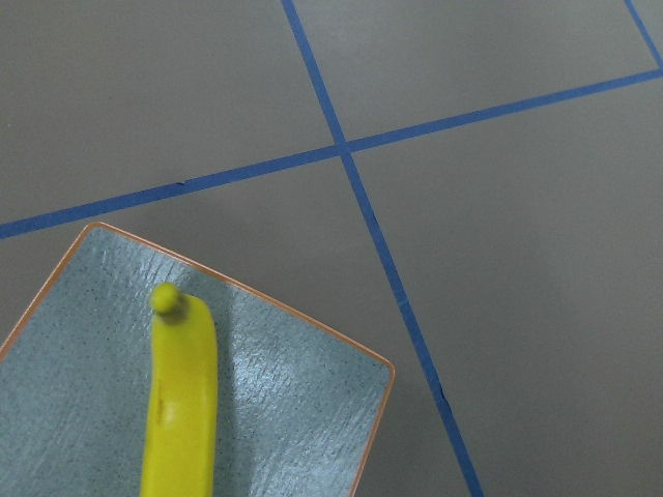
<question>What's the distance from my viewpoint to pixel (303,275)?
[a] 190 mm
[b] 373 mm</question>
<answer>b</answer>
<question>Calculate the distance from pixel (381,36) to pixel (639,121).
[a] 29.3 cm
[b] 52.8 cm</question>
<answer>a</answer>
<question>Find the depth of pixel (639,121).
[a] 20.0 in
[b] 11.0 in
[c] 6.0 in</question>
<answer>a</answer>
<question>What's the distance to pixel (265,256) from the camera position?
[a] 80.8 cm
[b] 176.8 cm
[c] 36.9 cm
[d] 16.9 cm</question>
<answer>c</answer>
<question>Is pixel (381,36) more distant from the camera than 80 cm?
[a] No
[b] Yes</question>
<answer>a</answer>
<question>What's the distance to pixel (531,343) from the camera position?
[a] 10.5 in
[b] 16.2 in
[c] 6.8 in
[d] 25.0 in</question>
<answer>b</answer>
